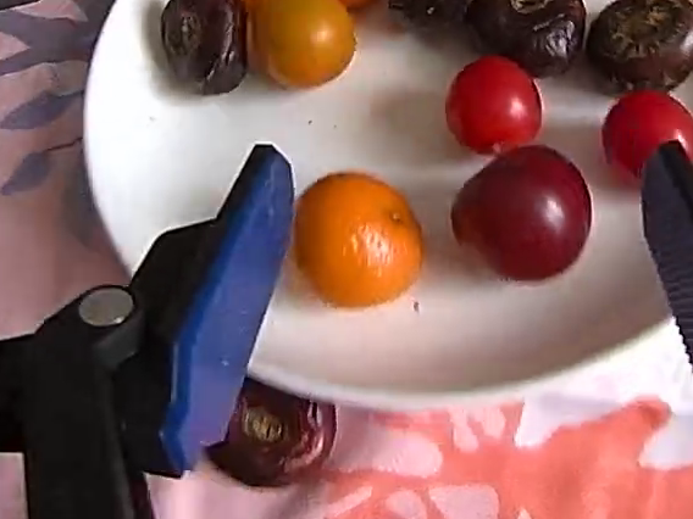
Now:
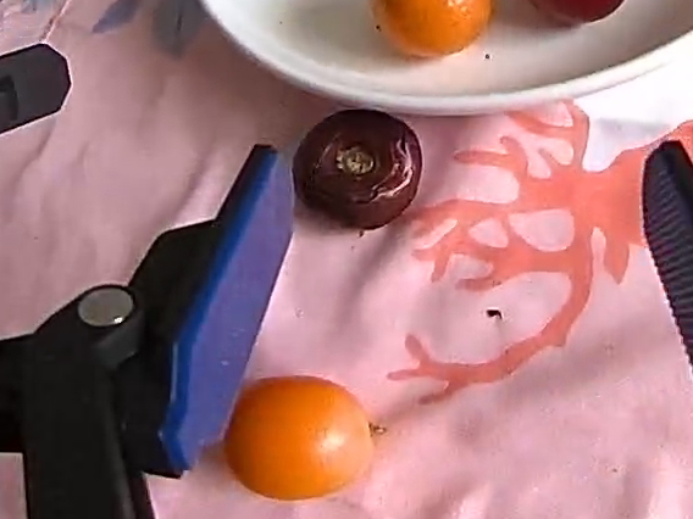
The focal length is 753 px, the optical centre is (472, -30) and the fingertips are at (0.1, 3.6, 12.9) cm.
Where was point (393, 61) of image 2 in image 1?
[308, 304]
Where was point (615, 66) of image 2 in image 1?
[555, 356]
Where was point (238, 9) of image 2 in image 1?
[133, 209]
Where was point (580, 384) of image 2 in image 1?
out of view
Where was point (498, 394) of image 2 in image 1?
out of view
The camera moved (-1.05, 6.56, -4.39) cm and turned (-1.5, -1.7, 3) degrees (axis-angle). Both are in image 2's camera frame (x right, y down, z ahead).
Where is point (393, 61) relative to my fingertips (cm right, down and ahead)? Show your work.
Match in image 1: (308, 304)
Lens distortion: too large to triangulate
Estimated depth ≈ 25.9 cm
Right of the camera = (x - centre x) × depth / focal length = (393 - 472) × 25.9 / 753 = -2.7 cm
Down from the camera = (y - centre y) × depth / focal length = (61 - (-30)) × 25.9 / 753 = 3.1 cm
From the fingertips = (right, down, depth) - fingertips = (-2.7, 3.1, 25.9) - (0.1, 3.6, 12.9) = (-2.8, -0.5, 13.0) cm
Between the fingers? no
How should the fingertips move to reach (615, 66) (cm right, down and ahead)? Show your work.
Match in image 1: (555, 356)
Lens distortion: too large to triangulate
Estimated depth ≈ 21.7 cm
Right of the camera = (x - centre x) × depth / focal length = (615 - 472) × 21.7 / 753 = 4.1 cm
Down from the camera = (y - centre y) × depth / focal length = (66 - (-30)) × 21.7 / 753 = 2.8 cm
From the fingertips = (right, down, depth) - fingertips = (4.1, 2.8, 21.7) - (0.1, 3.6, 12.9) = (4.0, -0.8, 8.8) cm
Between the fingers? no
